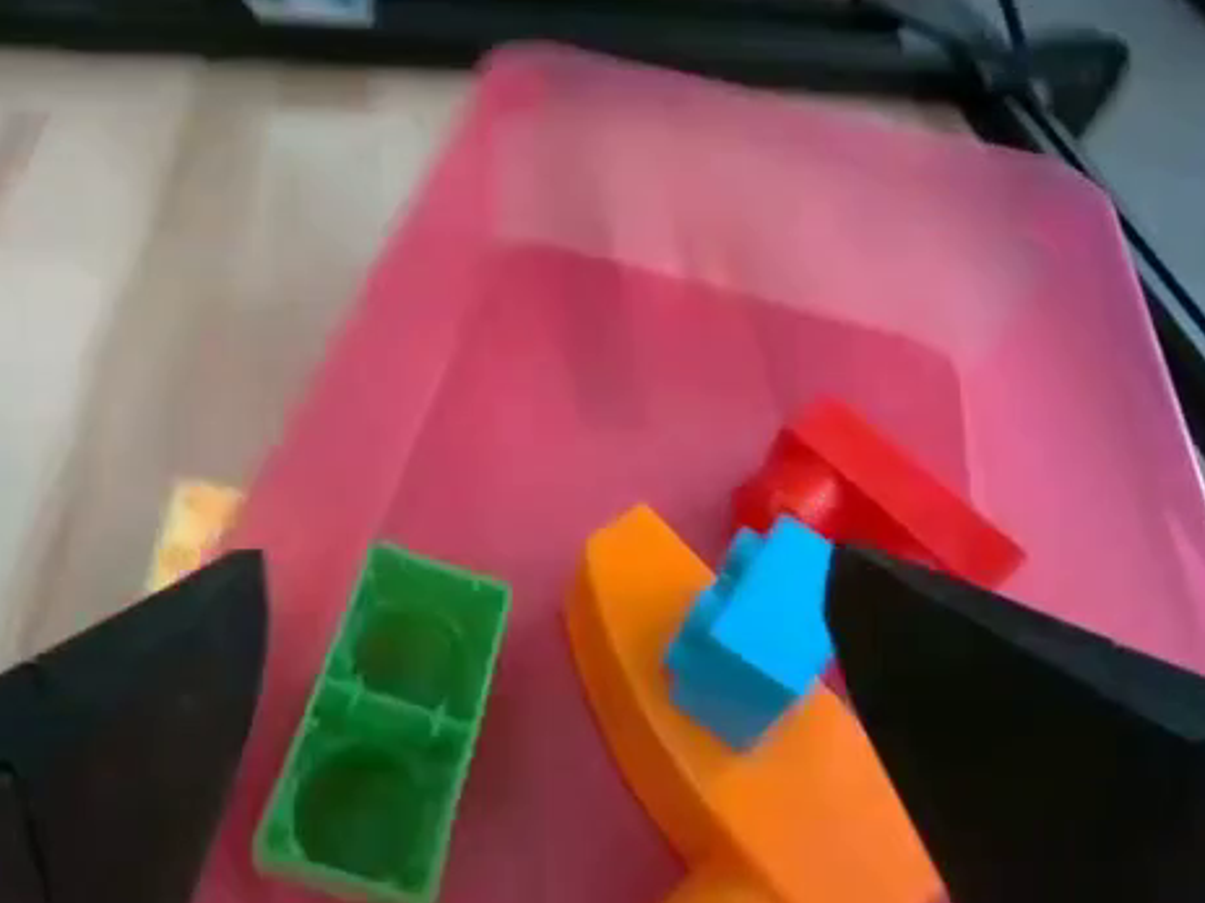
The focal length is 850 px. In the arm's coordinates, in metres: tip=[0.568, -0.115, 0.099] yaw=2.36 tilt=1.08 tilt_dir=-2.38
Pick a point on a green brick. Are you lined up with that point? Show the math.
Green brick: pixel (383, 737)
Where the gripper would land if lowered straight down: (511, 834)
Offset right in the image ~ -0.026 m
Offset up in the image ~ 0.005 m
Image right, in the arm's axes = (cos(yaw), sin(yaw)) = (cos(2.36), sin(2.36)) = (-0.710, 0.704)
Image up, in the arm's axes = (-sin(yaw), cos(yaw)) = (-0.704, -0.710)
Move = offset right * image right + offset up * image up = -0.026 * (-0.710, 0.704) + 0.005 * (-0.704, -0.710) = (0.015, -0.022) m
New position = tip + move = (0.568, -0.115) + (0.015, -0.022) = (0.583, -0.137) m
Length of the move = sqrt(0.015**2 + (-0.022)**2) = 0.027 m
Lined up (within 0.02 m)? 0.027 >= 0.02, so no
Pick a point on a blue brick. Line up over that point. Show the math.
Blue brick: pixel (753, 612)
Where the gripper would land if lowered straight down: (511, 834)
Offset right in the image ~ 0.038 m
Offset up in the image ~ 0.020 m
Image right, in the arm's axes = (cos(yaw), sin(yaw)) = (cos(2.36), sin(2.36)) = (-0.710, 0.704)
Image up, in the arm's axes = (-sin(yaw), cos(yaw)) = (-0.704, -0.710)
Move = offset right * image right + offset up * image up = 0.038 * (-0.710, 0.704) + 0.020 * (-0.704, -0.710) = (-0.041, 0.013) m
New position = tip + move = (0.568, -0.115) + (-0.041, 0.013) = (0.527, -0.102) m
Length of the move = sqrt((-0.041)**2 + 0.013**2) = 0.043 m
Lined up before the move (within 0.02 m)? 0.043 >= 0.02, so no
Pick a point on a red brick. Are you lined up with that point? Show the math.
Red brick: pixel (870, 495)
Where the gripper would land if lowered straight down: (511, 834)
Offset right in the image ~ 0.087 m
Offset up in the image ~ 0.071 m
Image right, in the arm's axes = (cos(yaw), sin(yaw)) = (cos(2.36), sin(2.36)) = (-0.710, 0.704)
Image up, in the arm's axes = (-sin(yaw), cos(yaw)) = (-0.704, -0.710)
Move = offset right * image right + offset up * image up = 0.087 * (-0.710, 0.704) + 0.071 * (-0.704, -0.710) = (-0.112, 0.011) m
New position = tip + move = (0.568, -0.115) + (-0.112, 0.011) = (0.456, -0.104) m
Length of the move = sqrt((-0.112)**2 + 0.011**2) = 0.113 m
Lined up (within 0.02 m)? 0.113 >= 0.02, so no
